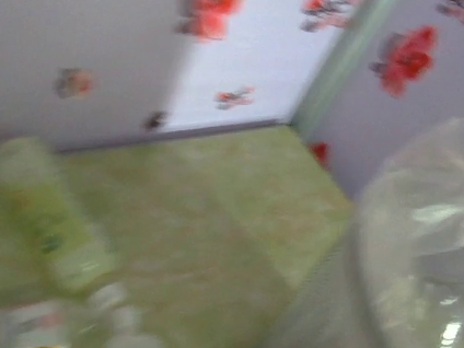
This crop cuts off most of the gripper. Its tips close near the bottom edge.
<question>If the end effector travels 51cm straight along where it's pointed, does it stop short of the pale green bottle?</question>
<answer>No.</answer>
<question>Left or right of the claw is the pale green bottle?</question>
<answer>Left.</answer>
